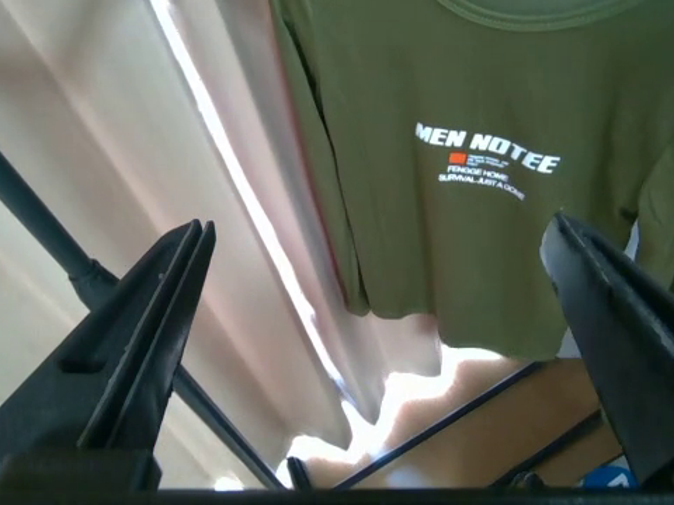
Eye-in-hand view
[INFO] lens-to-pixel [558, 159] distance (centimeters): 42.8
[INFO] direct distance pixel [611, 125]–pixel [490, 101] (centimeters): 10.4
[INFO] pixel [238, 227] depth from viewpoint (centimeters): 57.8
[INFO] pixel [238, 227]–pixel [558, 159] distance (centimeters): 37.1
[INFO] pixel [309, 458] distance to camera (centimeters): 104.3
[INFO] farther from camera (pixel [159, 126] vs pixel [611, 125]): pixel [159, 126]
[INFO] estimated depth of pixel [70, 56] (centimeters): 42.7
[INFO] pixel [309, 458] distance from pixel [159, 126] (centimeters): 83.7
